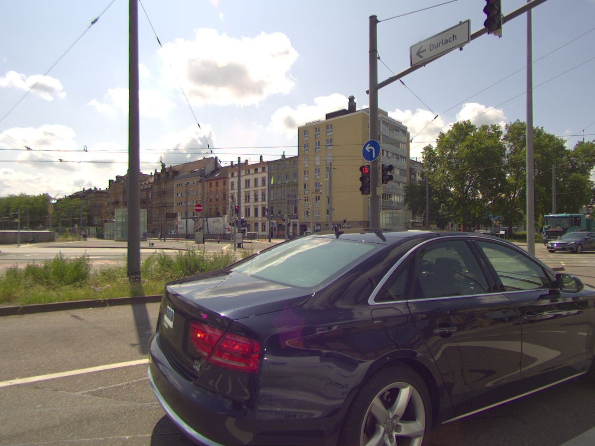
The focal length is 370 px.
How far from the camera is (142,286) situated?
23.9 ft

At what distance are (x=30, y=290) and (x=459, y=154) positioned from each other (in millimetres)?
64550

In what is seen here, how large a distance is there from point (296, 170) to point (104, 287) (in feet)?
237

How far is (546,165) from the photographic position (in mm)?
61812

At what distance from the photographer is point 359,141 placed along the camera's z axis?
1064cm

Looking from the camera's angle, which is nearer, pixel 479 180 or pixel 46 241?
pixel 46 241

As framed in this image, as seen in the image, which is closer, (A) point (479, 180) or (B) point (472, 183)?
(A) point (479, 180)

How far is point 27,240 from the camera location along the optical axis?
3837 centimetres

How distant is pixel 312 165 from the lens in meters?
75.5

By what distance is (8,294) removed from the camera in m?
6.30

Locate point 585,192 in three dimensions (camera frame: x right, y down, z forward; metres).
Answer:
(49.24, -4.95, 65.74)

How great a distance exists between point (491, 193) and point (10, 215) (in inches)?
2691

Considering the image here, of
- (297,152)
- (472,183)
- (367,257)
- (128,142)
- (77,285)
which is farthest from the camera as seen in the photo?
(297,152)

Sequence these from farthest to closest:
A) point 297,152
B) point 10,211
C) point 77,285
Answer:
1. point 297,152
2. point 10,211
3. point 77,285

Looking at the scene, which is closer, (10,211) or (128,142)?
(128,142)

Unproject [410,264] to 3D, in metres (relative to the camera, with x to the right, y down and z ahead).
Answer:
(0.74, 0.27, 2.46)

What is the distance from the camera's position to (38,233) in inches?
1630

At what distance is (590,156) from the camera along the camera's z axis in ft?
225

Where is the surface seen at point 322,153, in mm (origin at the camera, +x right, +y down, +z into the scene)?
(4941, -13405, 73884)

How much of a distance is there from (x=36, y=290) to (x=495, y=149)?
233 feet

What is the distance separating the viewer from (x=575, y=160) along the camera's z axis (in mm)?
66060

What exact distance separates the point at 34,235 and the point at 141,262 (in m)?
40.6

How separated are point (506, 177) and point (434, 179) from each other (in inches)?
695
